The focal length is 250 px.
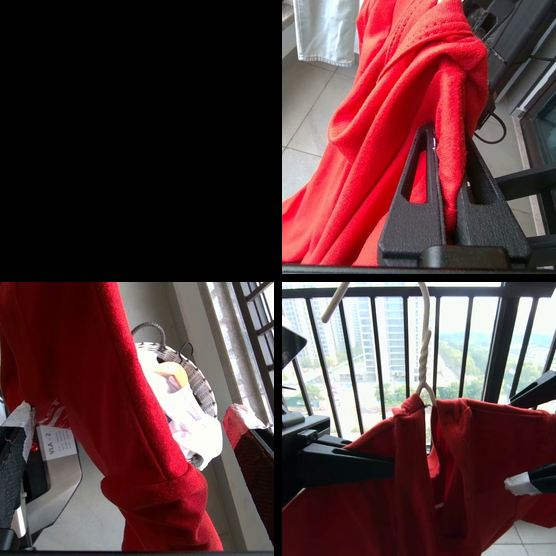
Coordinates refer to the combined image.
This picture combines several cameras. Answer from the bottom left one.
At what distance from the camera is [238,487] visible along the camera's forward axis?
1000mm

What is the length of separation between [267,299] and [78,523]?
104.5 cm

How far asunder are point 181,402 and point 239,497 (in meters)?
0.507

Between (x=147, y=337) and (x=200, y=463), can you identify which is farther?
(x=147, y=337)

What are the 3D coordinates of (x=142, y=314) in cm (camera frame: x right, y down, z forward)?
(2.5, -48.9, 117.0)

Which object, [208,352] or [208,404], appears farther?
[208,352]

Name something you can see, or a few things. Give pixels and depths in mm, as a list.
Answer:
- round woven-rimmed laundry basket (201, 384): 801 mm

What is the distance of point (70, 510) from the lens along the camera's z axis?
2.988 feet

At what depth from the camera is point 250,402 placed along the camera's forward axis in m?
0.905

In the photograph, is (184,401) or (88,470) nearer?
(184,401)

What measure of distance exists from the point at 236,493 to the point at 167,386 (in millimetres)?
545

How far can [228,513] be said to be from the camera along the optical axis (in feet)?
3.561

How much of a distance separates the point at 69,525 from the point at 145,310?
99.3 cm

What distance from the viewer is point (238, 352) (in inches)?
36.64

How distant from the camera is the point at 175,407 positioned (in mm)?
752

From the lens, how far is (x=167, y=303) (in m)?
1.220

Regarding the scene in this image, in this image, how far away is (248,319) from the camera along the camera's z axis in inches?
35.60

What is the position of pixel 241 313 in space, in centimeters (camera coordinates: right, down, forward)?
(38.4, -39.2, 96.1)
